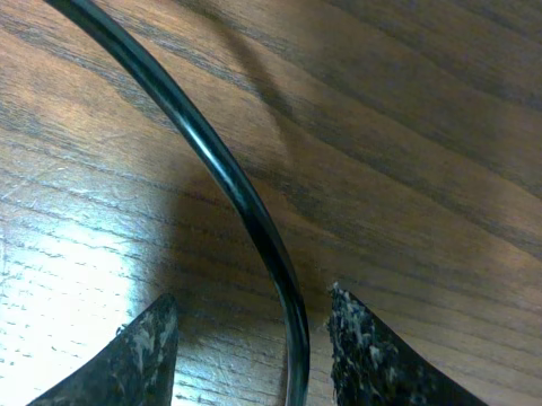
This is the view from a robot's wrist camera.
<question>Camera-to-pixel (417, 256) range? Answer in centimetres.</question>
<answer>approximately 10.5 centimeters</answer>
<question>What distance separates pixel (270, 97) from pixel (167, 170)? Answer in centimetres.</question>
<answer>approximately 3.3 centimeters</answer>
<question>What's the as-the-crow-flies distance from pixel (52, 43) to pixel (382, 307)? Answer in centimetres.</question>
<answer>approximately 11.1 centimeters</answer>
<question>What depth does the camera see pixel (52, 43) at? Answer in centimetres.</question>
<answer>approximately 8.6 centimeters</answer>
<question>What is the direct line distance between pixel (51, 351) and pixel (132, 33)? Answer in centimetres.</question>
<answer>approximately 8.5 centimeters</answer>
